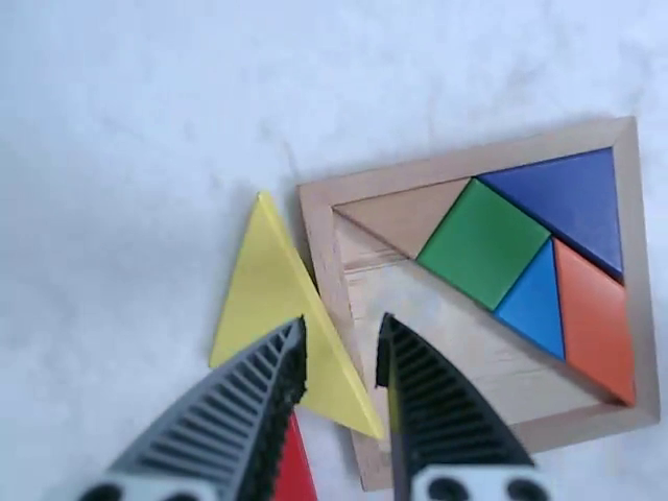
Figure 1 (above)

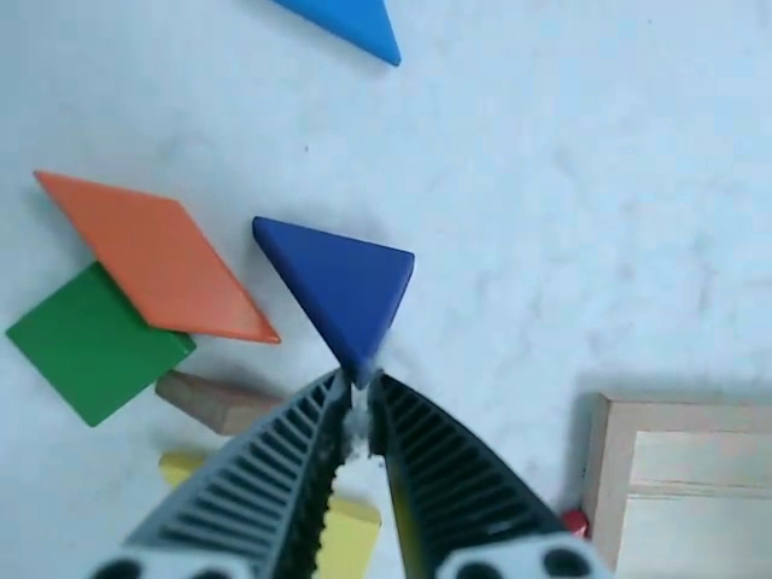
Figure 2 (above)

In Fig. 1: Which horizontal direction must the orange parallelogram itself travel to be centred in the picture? Left.
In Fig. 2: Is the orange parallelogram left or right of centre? Left.
